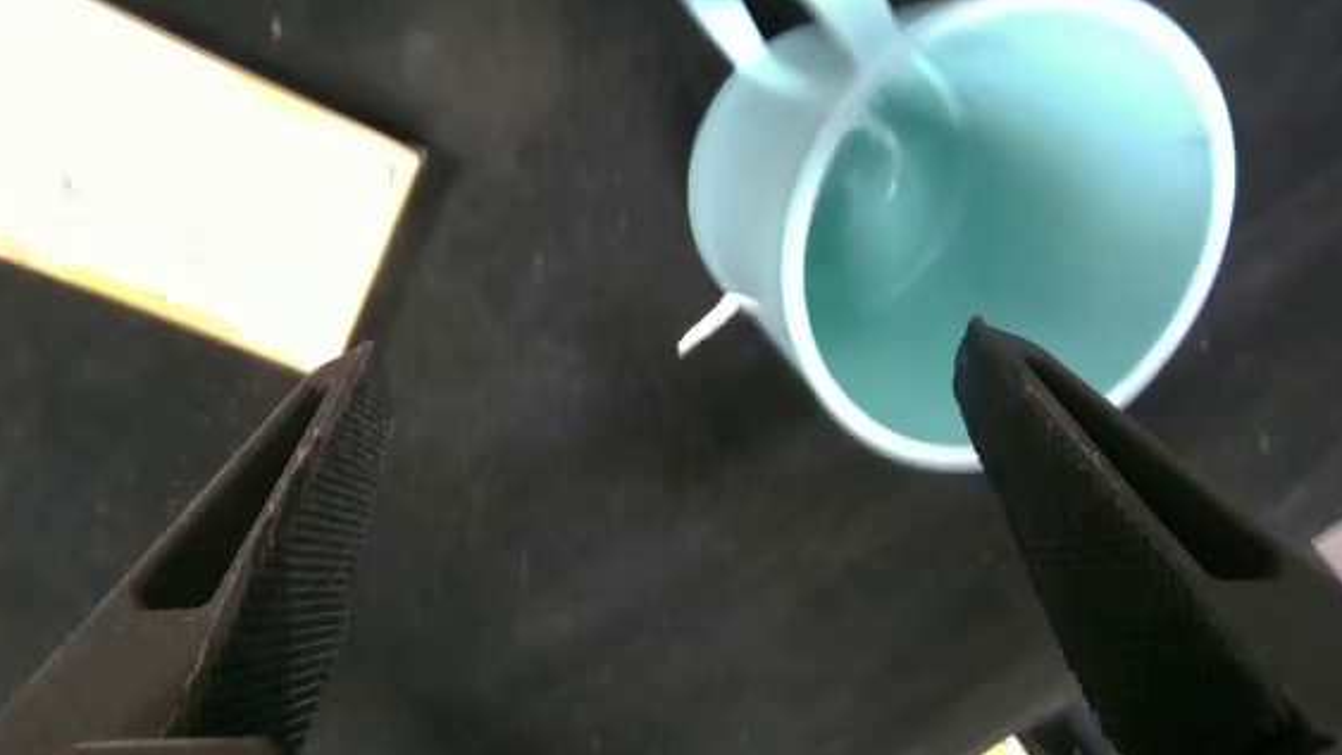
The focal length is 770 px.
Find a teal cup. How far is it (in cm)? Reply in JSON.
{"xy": [983, 198], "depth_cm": 18.5}
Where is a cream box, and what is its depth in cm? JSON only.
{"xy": [146, 186], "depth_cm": 17.1}
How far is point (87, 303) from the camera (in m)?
0.194
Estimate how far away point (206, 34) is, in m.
0.176
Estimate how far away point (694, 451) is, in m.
0.230
